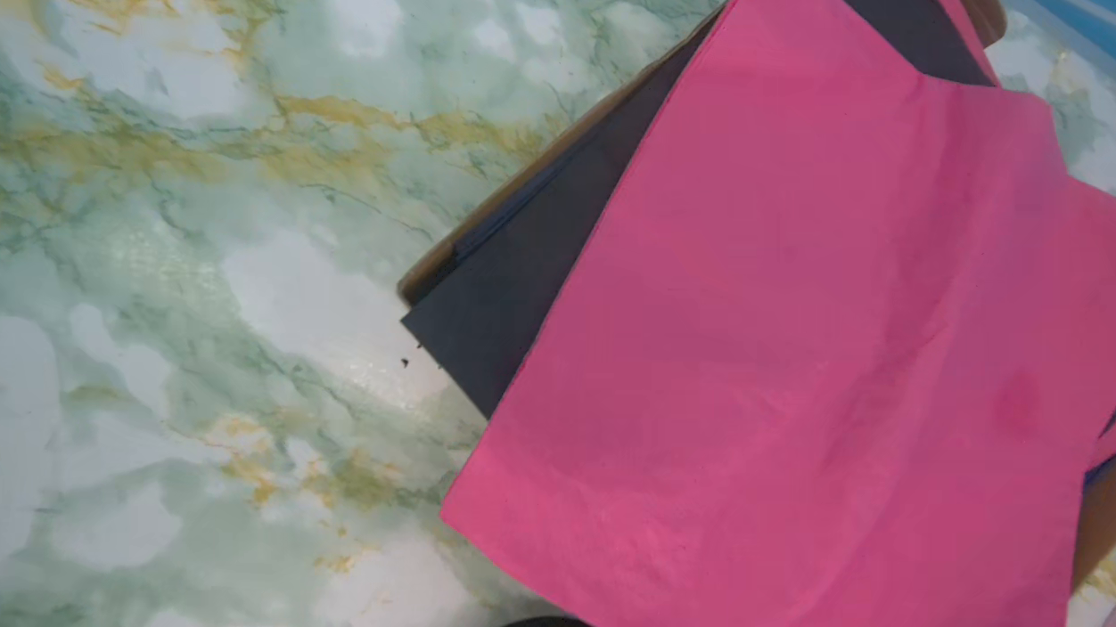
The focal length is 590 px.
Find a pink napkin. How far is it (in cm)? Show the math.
Pixel: (858, 319)
Edges: (596, 229), (1077, 494)
Apparent size = √((1077 - 596)² + (494 - 229)²) = 549 px
Actual size ≈ 18.8 cm
Depth = focal length × actual size / apparent size = 590 × 18.8 / 549 = 20.2 cm
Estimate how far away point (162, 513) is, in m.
0.205
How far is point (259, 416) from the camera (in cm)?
21.1
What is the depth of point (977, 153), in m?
0.190
